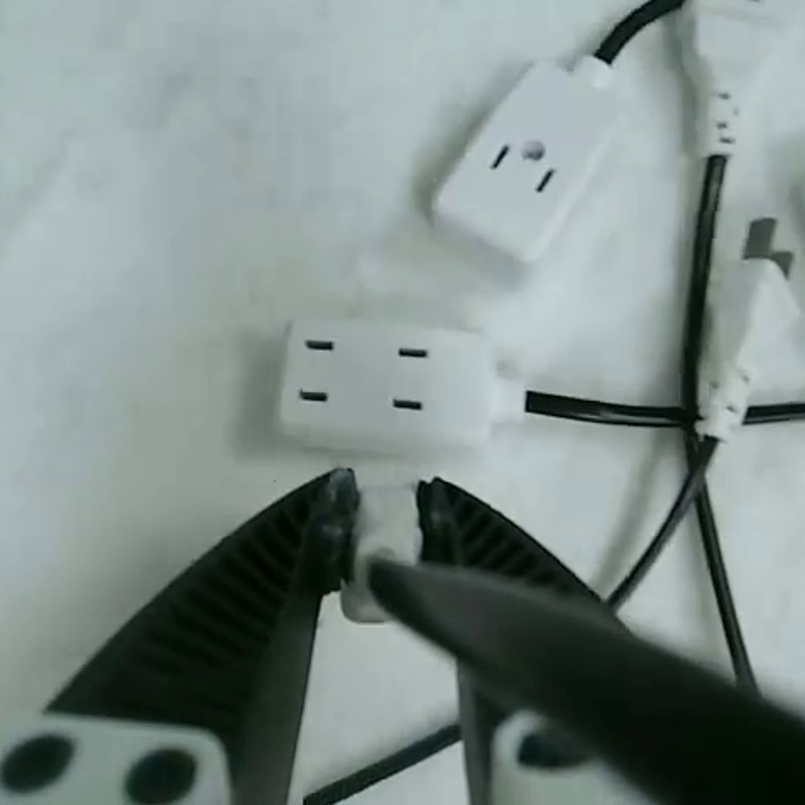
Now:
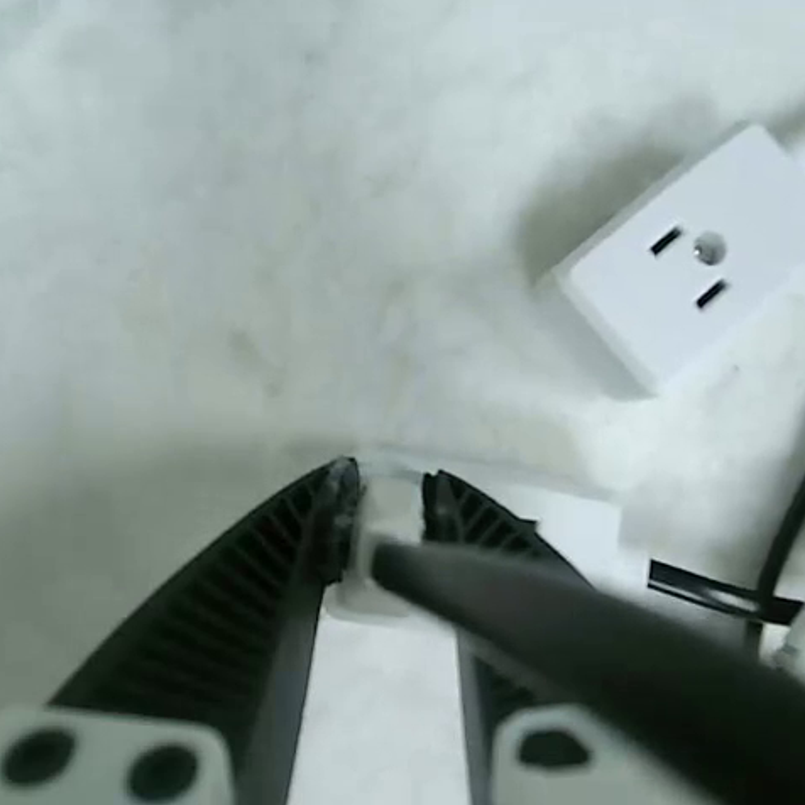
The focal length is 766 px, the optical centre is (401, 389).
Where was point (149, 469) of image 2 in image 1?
[238, 473]
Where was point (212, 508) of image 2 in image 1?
[283, 487]
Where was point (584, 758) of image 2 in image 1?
on the gripper
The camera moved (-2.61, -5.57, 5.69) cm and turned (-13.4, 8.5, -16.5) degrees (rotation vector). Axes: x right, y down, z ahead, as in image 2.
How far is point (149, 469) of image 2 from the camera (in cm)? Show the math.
Same point in image 1: (238, 473)
Lens distortion: small
Without the rotation = (238, 473) rotated by (13.4, -8.5, 16.5) degrees = (121, 225)
Disparity in y = 225 − 469 = -244 px
Pixels from centre = 225 − 389 = -164 px
Depth = (focal length × move down − pixels from centre × move ahead) / disparity = (766 × (-5.57) − (-164) × 5.69) / (-244) = (-4266.62 − (-933.16)) / (-244) = -3333.46 / (-244) = 13.7 cm
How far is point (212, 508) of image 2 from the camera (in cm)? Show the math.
Same point in image 1: (283, 487)
Lens distortion: small
Without the rotation = (283, 487) rotated by (13.4, -8.5, 16.5) degrees = (166, 253)
Disparity in y = 253 − 508 = -255 px
Pixels from centre = 253 − 389 = -136 px
Depth = (focal length × move down − pixels from centre × move ahead) / disparity = (766 × (-5.57) − (-136) × 5.69) / (-255) = (-4266.62 − (-773.84)) / (-255) = -3492.78 / (-255) = 13.7 cm
